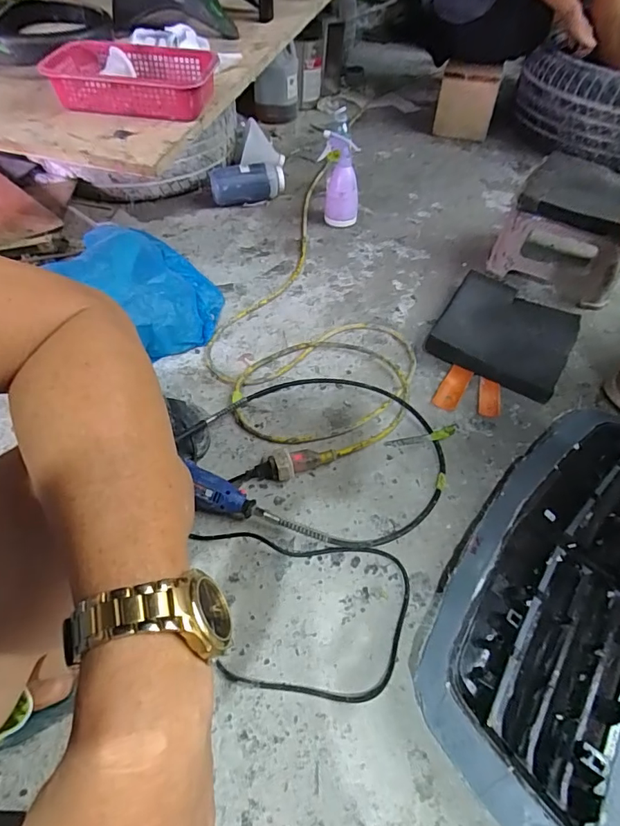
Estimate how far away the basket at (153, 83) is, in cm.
67.6
